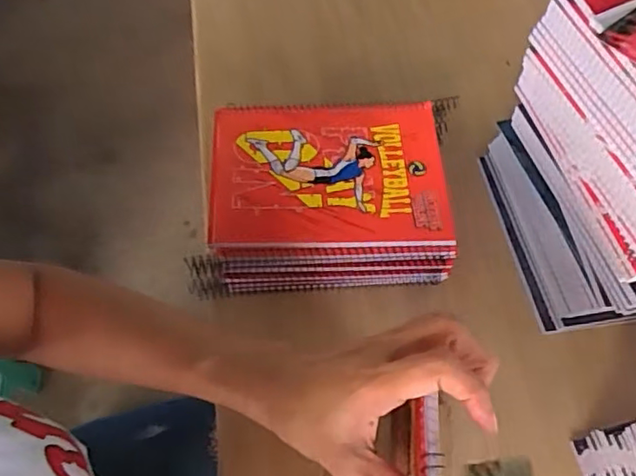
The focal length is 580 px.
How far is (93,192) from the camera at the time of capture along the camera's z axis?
73.17 inches

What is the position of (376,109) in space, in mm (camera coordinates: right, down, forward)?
(55, -121, 541)

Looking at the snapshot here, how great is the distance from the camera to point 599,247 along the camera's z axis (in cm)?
43.8

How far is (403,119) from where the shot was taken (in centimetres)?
53.5

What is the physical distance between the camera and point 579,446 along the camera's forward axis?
1.533 ft

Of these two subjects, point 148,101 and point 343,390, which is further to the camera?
point 148,101

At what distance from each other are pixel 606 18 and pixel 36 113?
206.2 centimetres

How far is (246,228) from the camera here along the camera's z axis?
47.3 cm

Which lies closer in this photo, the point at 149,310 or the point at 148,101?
the point at 149,310

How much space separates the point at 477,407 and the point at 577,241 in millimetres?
241

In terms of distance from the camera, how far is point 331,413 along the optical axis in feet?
1.02

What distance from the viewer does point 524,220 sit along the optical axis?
1.849ft

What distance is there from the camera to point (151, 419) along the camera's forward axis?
644 mm

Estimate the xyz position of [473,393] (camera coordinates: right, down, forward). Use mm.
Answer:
(76, 76, 282)

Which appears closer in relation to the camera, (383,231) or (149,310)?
(149,310)

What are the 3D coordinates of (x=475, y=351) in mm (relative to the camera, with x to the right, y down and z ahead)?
(83, 59, 303)

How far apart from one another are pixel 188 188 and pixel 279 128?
1365mm

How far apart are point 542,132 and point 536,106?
0.073 feet

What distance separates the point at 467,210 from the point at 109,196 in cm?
140.0

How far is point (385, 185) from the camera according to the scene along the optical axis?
502 millimetres

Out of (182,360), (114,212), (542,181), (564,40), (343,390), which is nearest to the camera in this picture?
(343,390)

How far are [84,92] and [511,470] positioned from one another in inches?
85.55

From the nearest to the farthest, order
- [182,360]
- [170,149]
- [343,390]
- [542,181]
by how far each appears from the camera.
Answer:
1. [343,390]
2. [182,360]
3. [542,181]
4. [170,149]
